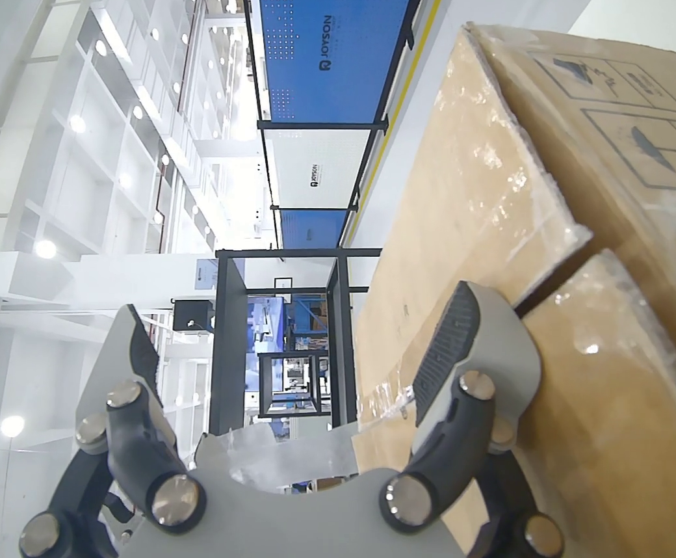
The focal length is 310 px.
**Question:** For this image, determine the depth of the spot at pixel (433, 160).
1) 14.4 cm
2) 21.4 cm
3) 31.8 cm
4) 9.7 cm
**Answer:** 1)

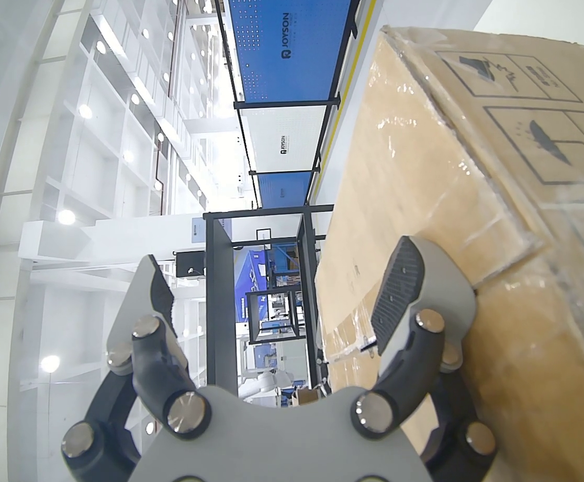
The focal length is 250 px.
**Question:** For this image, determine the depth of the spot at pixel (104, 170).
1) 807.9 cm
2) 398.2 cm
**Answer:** 2)

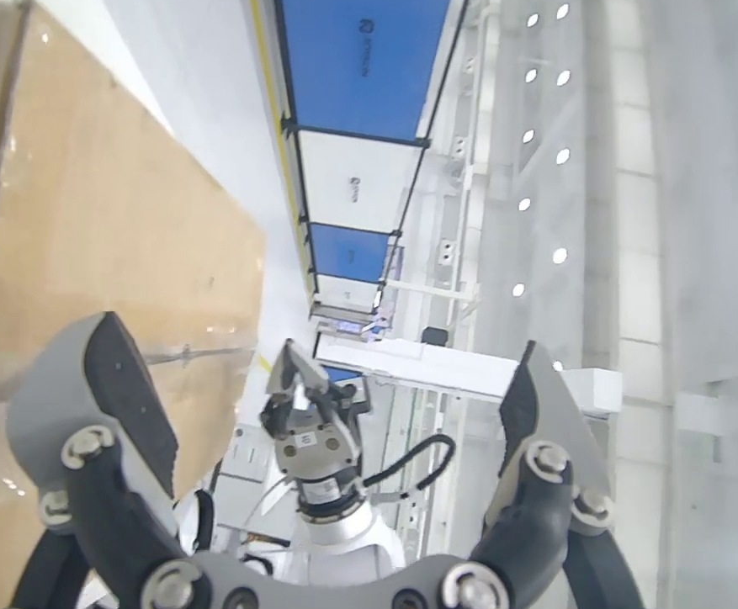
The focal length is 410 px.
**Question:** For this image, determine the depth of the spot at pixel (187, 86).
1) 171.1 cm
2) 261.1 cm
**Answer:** 1)

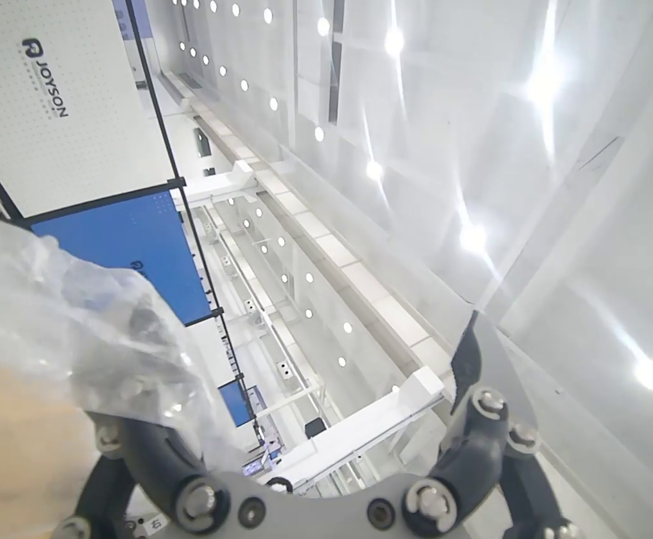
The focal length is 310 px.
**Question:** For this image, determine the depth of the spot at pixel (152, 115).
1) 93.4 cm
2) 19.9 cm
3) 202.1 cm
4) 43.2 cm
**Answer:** 3)

